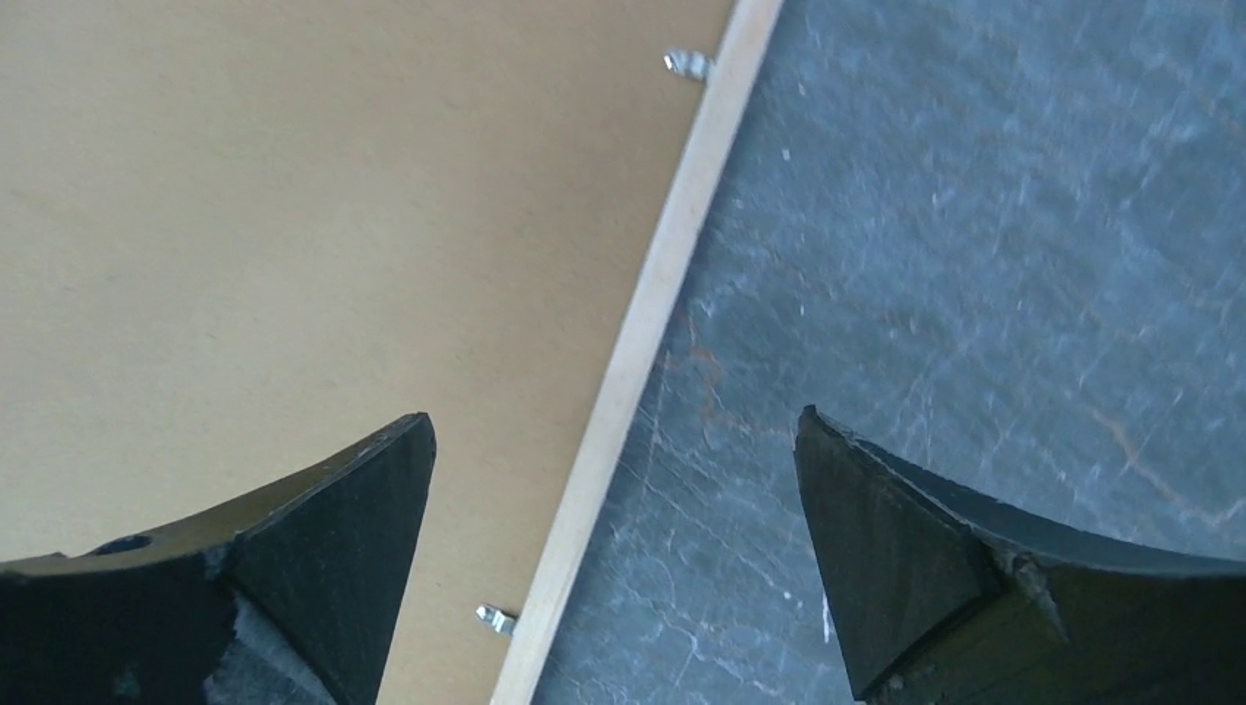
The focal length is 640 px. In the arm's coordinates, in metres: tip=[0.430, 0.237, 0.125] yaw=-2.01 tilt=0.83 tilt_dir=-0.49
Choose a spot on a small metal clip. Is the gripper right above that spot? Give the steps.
Small metal clip: at (689, 65)
Going straight down, the gripper lands at: (600, 384)
Offset right in the picture ≈ 0.035 m
Offset up in the picture ≈ 0.123 m
Picture right, in the arm's axes = (cos(yaw), sin(yaw)) = (cos(-2.01), sin(-2.01)) = (-0.425, -0.905)
Picture up, in the arm's axes = (-sin(yaw), cos(yaw)) = (0.905, -0.425)
Move = offset right × picture right + offset up × picture up = 0.035 × (-0.425, -0.905) + 0.123 × (0.905, -0.425) = (0.096, -0.084) m
New position = tip + move = (0.430, 0.237) + (0.096, -0.084) = (0.526, 0.153) m
Length of the move = √(0.096² + (-0.084)²) = 0.128 m
Lined up (within 0.02 m)? 0.128 ≥ 0.02, so no
